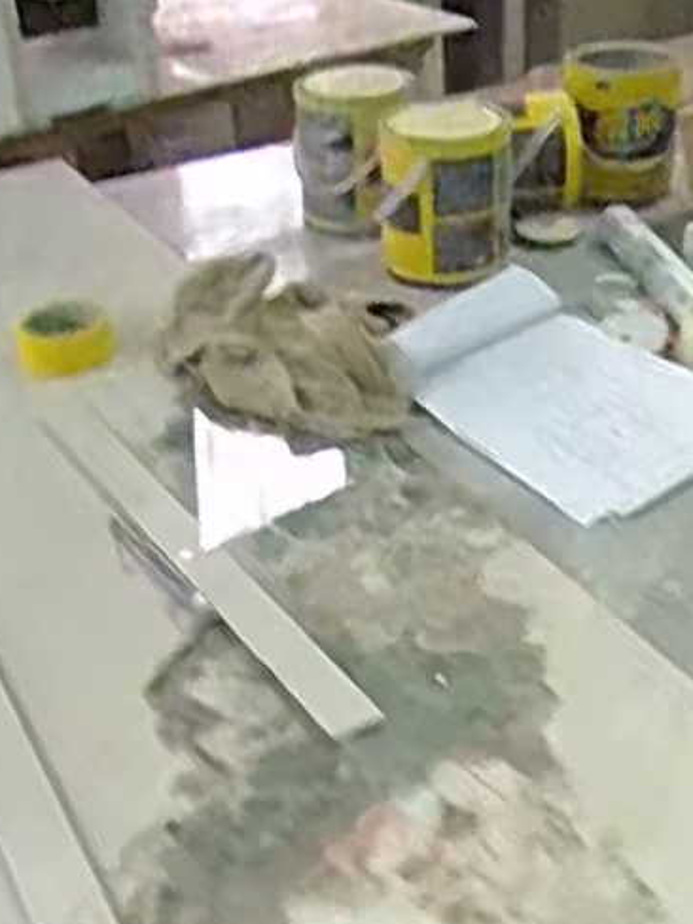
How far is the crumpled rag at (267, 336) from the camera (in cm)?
123.6
